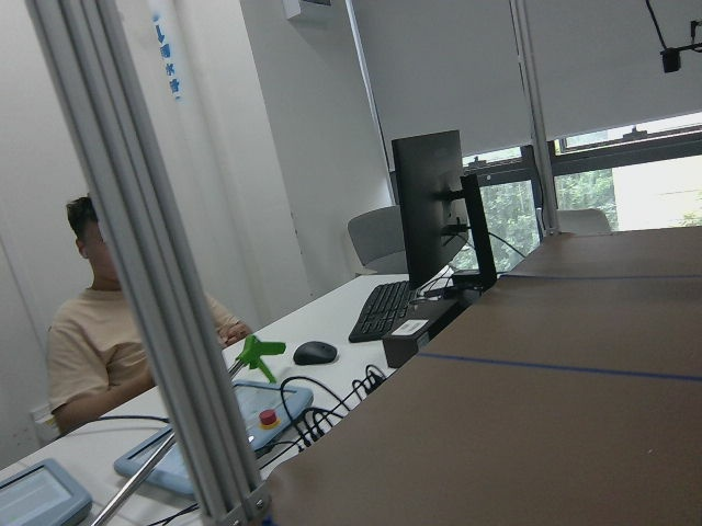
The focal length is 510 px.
Q: At what distance from the camera does the point at column 317, row 82 appear?
A: about 2.56 m
Q: The point at column 310, row 128 and the point at column 309, row 335: which of them is farther from the lens?
A: the point at column 310, row 128
Q: How far from the point at column 245, row 283 is the point at column 517, row 341?
A: about 1.99 m
